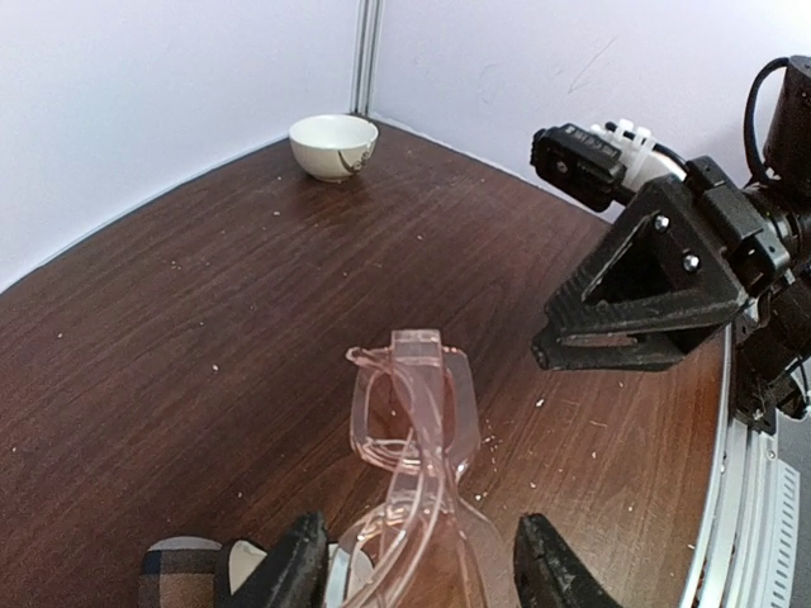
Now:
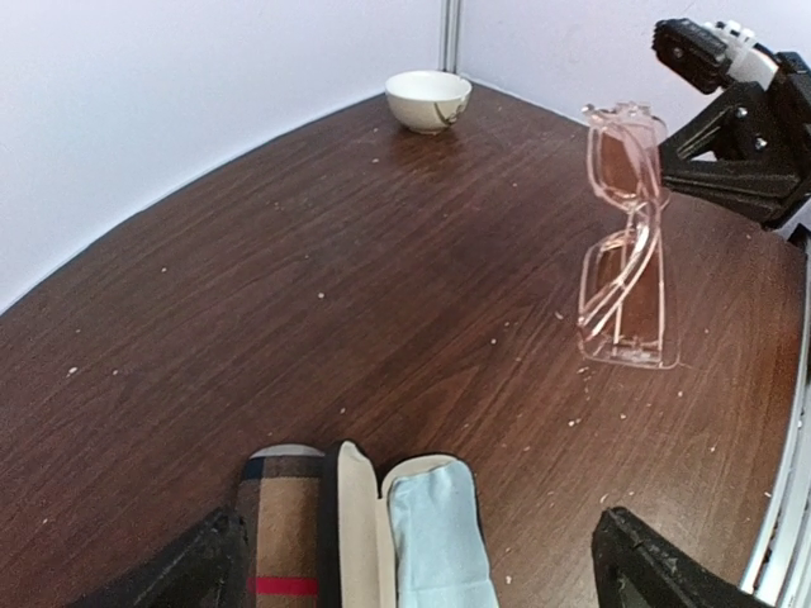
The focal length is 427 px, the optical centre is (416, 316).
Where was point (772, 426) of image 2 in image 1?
[692, 476]
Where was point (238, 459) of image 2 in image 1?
[139, 547]
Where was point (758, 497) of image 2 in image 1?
[681, 550]
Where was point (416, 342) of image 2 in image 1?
[313, 418]
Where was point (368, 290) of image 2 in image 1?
[263, 361]
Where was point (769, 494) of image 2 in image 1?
[693, 546]
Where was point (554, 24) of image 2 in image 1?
[469, 64]
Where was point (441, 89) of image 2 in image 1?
[346, 135]
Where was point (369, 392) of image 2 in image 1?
[266, 473]
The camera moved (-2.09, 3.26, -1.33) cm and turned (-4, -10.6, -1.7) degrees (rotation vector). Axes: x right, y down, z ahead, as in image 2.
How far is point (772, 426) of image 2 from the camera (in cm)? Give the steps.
Match in image 1: (692, 476)
Lens distortion: too large to triangulate
Estimated depth ≈ 28.1 cm
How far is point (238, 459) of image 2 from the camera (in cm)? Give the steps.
Match in image 1: (139, 547)
Lens distortion: too large to triangulate
Estimated depth ≈ 27.1 cm
